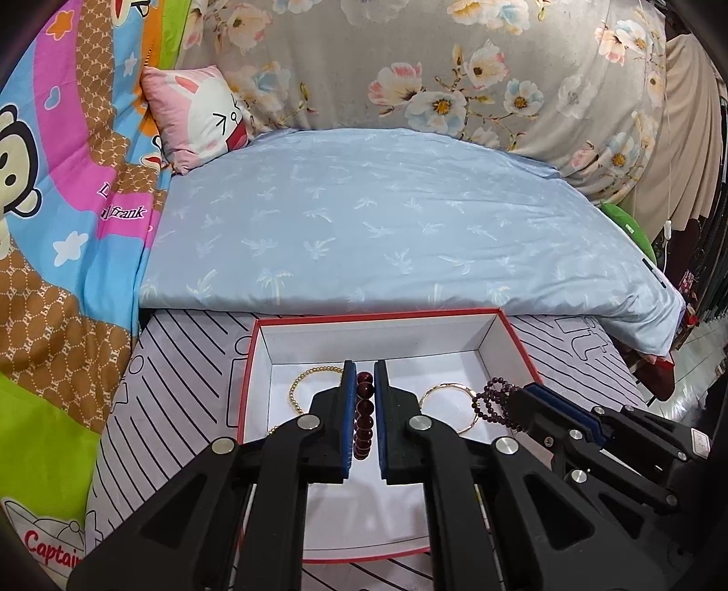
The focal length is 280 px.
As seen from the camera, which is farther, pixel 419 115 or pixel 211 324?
pixel 419 115

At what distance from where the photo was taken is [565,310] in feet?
1.075

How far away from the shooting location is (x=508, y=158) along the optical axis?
87.2cm

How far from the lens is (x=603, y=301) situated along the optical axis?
0.334m

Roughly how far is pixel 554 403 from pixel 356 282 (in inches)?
9.22

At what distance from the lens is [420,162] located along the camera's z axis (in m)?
0.696

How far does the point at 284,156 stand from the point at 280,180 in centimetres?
19.5

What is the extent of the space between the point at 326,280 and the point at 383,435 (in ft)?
0.799

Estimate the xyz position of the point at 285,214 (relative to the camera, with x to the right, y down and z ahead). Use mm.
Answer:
(-122, -125, 411)

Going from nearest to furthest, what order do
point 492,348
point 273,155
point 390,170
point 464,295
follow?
point 492,348 → point 464,295 → point 390,170 → point 273,155

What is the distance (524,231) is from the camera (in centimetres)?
46.3

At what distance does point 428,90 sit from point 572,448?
1022mm

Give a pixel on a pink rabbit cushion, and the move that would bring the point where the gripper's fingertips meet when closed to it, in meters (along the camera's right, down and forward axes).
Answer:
(199,113), offset (-0.440, -0.520, 0.405)

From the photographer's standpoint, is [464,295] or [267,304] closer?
[267,304]

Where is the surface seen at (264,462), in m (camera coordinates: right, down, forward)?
(-0.026, 0.044, 0.060)

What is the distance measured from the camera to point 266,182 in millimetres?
510

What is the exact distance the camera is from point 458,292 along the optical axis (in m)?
0.308

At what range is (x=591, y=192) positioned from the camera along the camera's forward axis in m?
0.830
